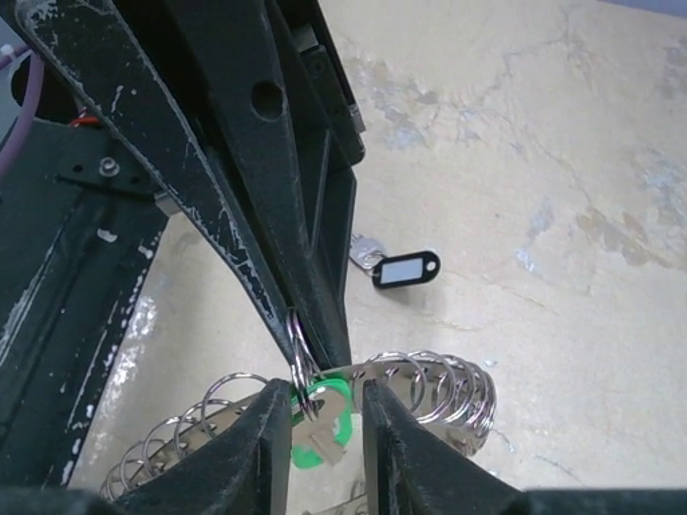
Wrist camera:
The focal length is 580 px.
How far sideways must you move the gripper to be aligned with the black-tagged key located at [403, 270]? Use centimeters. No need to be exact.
5 right

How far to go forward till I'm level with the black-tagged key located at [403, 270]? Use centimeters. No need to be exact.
18

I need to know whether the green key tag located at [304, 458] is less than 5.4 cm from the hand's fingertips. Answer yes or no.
Yes.

